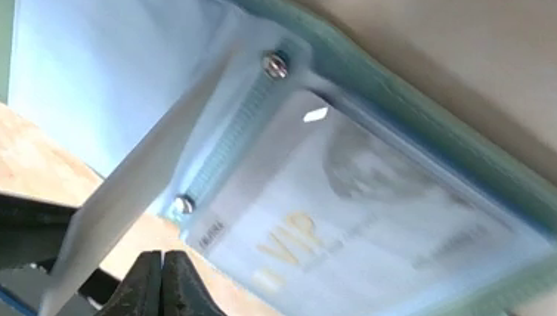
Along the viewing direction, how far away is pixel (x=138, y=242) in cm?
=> 24.3 centimetres.
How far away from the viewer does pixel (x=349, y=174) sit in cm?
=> 14.9 centimetres.
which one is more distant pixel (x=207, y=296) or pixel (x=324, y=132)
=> Pixel (x=324, y=132).
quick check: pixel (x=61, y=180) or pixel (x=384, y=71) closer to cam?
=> Pixel (x=384, y=71).
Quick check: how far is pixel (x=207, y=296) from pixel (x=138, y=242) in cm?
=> 13.8 centimetres.
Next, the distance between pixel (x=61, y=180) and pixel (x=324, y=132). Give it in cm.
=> 13.4 centimetres.
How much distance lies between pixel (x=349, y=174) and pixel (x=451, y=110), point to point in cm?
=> 2.6 centimetres.
